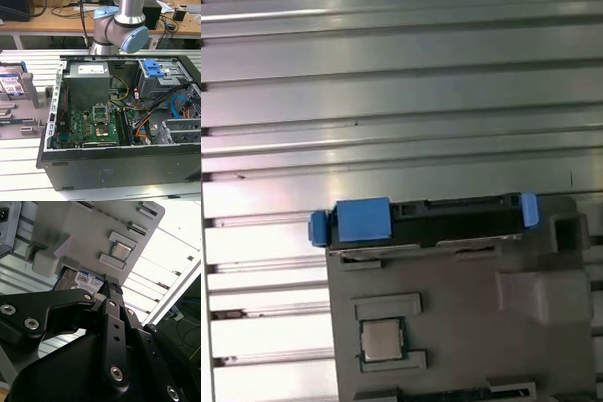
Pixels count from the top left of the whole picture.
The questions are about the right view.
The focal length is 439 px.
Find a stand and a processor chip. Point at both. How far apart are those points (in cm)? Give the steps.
Stand: at (452, 304), depth: about 37.0 cm
Processor chip: at (381, 339), depth: about 35.8 cm
Offset across the image: about 6.6 cm
Depth offset = 37.0 - 35.8 = 1.2 cm
Distance = sqrt(offset across the image^2 + depth offset^2) = sqrt(6.6^2 + 1.2^2) = 6.7 cm
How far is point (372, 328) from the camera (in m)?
0.360
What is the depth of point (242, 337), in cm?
37.3
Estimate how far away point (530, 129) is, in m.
0.388
